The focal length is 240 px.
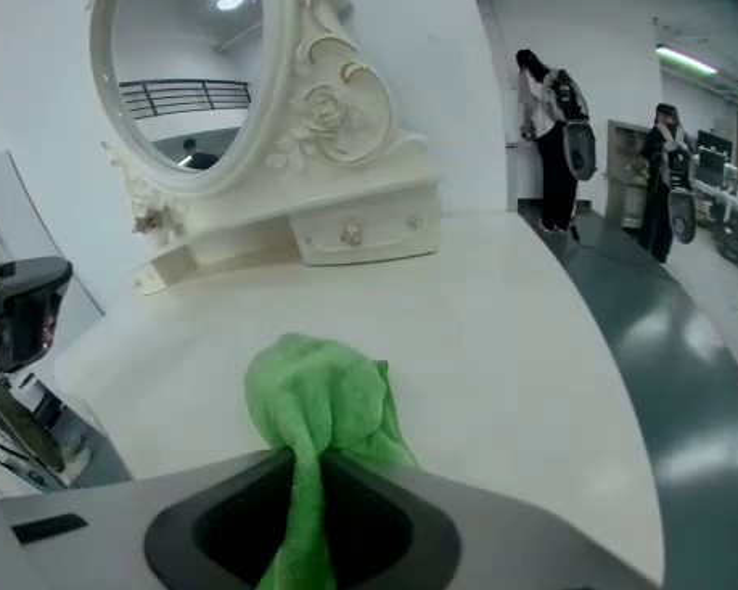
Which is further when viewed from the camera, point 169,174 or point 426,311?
point 169,174

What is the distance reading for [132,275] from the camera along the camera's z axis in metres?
0.420

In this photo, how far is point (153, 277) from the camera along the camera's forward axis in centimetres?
41.9

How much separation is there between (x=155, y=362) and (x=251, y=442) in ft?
0.661

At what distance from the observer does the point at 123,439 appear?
12.1 centimetres

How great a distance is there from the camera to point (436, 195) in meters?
0.249

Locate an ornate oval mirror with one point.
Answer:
[184,47]

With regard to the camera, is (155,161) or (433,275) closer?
(433,275)

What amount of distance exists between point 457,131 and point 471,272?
0.226m

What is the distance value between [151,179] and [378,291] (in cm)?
56.9

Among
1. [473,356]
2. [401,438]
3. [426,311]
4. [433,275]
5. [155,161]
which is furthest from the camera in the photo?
[155,161]

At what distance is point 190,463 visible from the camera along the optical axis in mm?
110

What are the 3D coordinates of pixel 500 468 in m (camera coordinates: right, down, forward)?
(0.068, 0.080, 0.097)

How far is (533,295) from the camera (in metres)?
0.199

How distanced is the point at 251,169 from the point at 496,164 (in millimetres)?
386

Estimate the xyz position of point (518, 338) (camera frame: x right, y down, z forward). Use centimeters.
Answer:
(10.7, 2.8, 16.4)

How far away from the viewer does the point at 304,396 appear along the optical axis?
0.104m

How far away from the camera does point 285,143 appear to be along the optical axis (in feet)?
1.111
